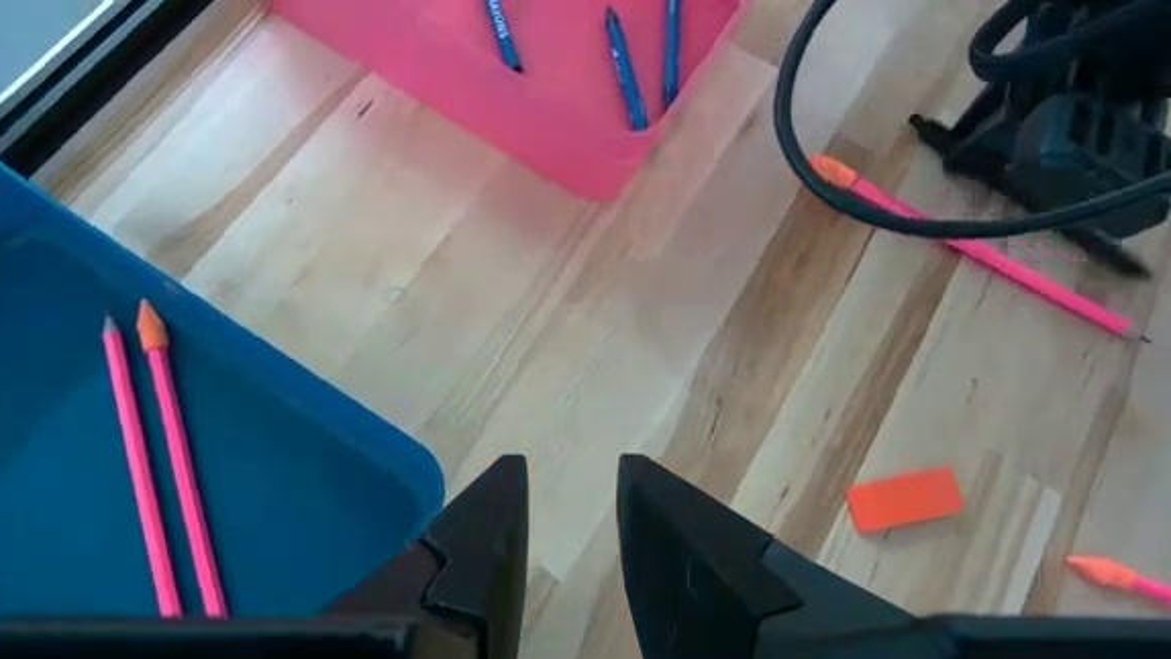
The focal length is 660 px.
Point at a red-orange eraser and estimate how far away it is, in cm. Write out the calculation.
Pixel: (910, 498)
Edges: (899, 475), (909, 523)
Apparent size = √((909 - 899)² + (523 - 475)²) = 49 px
Physical size ≈ 2.2 cm
Depth = focal length · physical size / apparent size = 660 · 2.2 / 49 = 29.6 cm
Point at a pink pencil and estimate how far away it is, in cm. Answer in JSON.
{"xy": [121, 380], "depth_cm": 29.0}
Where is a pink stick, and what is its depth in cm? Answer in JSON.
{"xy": [974, 247], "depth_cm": 33.5}
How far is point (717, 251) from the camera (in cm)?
33.1
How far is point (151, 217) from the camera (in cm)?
31.8
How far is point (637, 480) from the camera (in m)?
0.10
